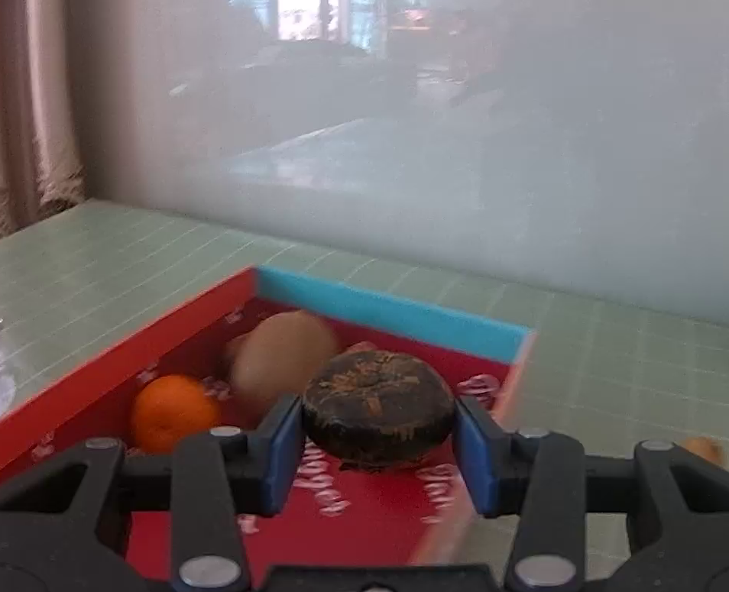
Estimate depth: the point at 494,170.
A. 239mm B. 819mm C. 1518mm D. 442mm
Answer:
D. 442mm
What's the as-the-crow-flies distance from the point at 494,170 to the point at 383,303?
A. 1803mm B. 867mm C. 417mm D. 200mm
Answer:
D. 200mm
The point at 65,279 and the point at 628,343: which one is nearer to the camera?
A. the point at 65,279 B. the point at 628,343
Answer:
B. the point at 628,343
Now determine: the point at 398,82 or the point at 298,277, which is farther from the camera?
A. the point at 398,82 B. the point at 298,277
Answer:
A. the point at 398,82
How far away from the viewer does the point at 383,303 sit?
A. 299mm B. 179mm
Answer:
A. 299mm
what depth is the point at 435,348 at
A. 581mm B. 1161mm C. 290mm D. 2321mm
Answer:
C. 290mm
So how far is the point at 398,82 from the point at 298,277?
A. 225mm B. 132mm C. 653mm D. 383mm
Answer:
A. 225mm
